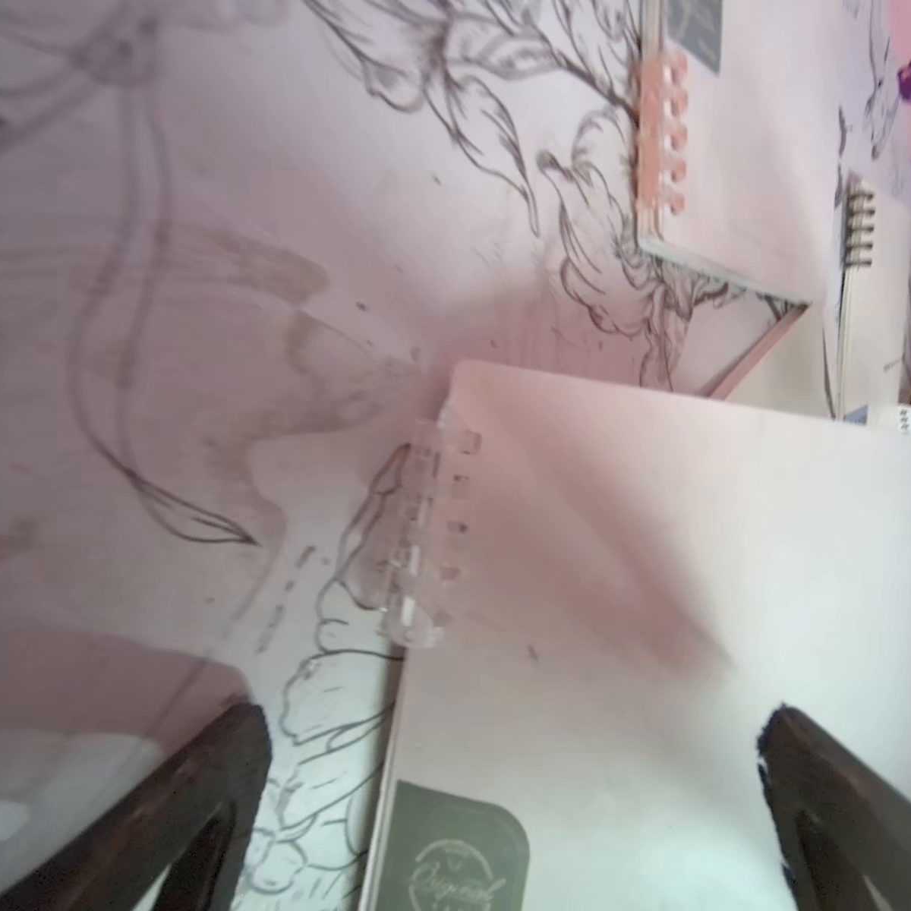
end-effector offset to the leaf at (479, 121) - Left: 0 in; up: 4 in; forward: 3 in.
lateral gap from the jaws to the small cream notebook at (737, 108) - Right: 3 in.
Camera frame vertical offset sign from the gripper's centerline for the small cream notebook at (737, 108) - Up.
forward reach from fingertips to the small cream notebook at (737, 108) - 7 in.
